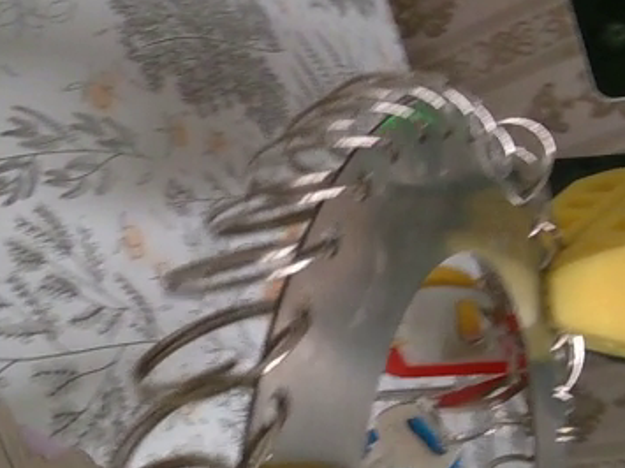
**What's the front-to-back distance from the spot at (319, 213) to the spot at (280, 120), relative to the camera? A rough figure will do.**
315 millimetres

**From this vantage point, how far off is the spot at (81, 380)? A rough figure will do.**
225 millimetres

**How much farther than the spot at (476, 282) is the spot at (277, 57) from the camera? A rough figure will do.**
262 millimetres

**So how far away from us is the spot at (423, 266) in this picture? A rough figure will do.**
114 millimetres

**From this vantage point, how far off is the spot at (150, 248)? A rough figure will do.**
276 millimetres

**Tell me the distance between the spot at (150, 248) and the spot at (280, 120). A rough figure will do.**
159 millimetres

